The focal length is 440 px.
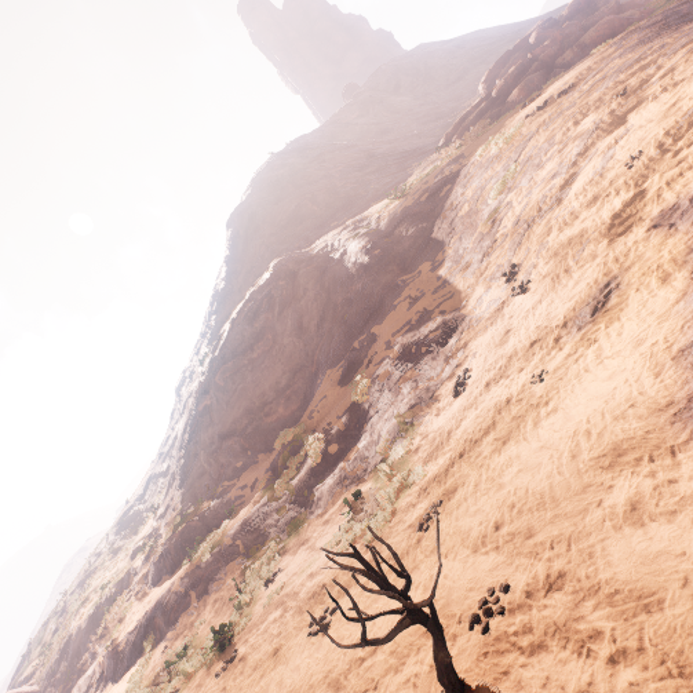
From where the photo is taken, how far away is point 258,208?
40.0m

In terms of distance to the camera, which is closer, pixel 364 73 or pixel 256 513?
pixel 256 513

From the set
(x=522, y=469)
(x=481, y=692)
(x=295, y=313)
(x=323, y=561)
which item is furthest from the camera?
(x=295, y=313)

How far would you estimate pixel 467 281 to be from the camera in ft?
45.9

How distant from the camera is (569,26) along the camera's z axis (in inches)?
1013

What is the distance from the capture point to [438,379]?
40.8ft

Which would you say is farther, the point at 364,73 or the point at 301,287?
the point at 364,73

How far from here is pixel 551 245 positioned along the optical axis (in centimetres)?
1082

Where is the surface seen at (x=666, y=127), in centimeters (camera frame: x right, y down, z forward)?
(652, -443, 954)

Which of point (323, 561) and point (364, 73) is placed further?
point (364, 73)

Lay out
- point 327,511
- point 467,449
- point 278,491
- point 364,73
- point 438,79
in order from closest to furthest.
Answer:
1. point 467,449
2. point 327,511
3. point 278,491
4. point 438,79
5. point 364,73

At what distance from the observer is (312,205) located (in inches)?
1400

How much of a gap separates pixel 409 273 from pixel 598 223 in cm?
900

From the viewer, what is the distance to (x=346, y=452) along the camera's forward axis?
560 inches

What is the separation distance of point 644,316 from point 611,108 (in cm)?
824

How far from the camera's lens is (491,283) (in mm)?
12741

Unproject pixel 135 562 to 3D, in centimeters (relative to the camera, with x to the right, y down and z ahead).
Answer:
(-1289, 1325, 2572)

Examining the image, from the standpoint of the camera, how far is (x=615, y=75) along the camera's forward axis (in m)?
13.4

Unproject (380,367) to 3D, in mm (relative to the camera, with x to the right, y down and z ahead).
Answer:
(1144, 735, 14800)

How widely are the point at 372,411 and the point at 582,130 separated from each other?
978 centimetres

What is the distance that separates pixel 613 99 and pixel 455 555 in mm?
12434

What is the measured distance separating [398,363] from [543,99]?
36.6 ft

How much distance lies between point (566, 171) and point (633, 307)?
6576 mm
